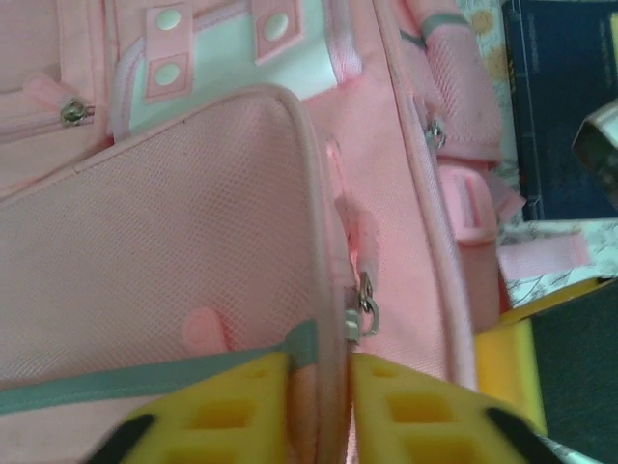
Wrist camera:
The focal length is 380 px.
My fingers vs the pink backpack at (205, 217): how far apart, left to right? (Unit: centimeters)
4.5 cm left

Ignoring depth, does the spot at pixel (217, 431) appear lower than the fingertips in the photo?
yes

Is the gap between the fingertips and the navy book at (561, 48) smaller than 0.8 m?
yes

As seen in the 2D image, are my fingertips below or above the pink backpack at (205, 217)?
below

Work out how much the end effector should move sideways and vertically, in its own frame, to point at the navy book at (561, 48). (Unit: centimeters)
19.8 cm right, 7.4 cm up

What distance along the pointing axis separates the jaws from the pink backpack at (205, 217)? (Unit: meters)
about 0.069 m

